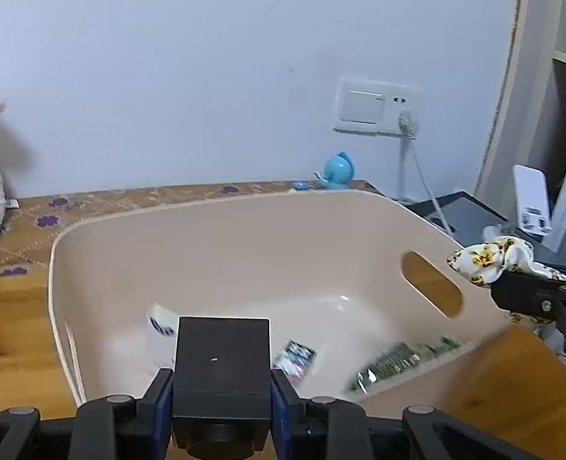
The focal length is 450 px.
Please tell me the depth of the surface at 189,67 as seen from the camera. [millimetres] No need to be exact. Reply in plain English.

Maybe 573 mm.

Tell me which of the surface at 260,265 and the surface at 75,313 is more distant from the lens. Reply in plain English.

My answer is the surface at 260,265.

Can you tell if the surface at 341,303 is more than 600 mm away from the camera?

No.

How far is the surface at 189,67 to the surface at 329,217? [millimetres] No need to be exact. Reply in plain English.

312 mm

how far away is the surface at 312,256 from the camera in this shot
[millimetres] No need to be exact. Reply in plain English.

Roughly 423 mm.

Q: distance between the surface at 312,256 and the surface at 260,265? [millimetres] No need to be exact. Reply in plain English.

Somewhere around 54 mm.

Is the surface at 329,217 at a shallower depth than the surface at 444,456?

No.

